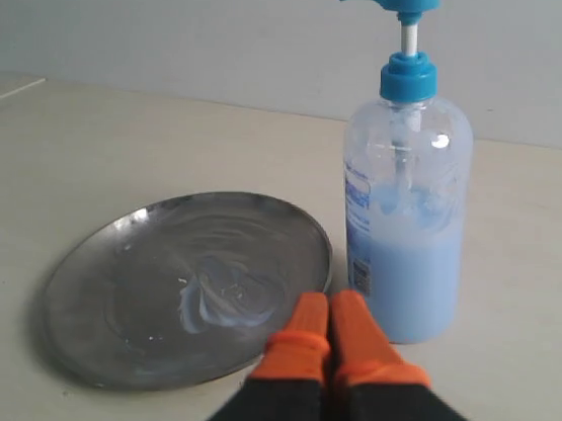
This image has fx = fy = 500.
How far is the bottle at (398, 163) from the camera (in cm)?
32.7
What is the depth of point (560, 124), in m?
0.63
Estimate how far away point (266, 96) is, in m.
0.81
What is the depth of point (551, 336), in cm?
39.3
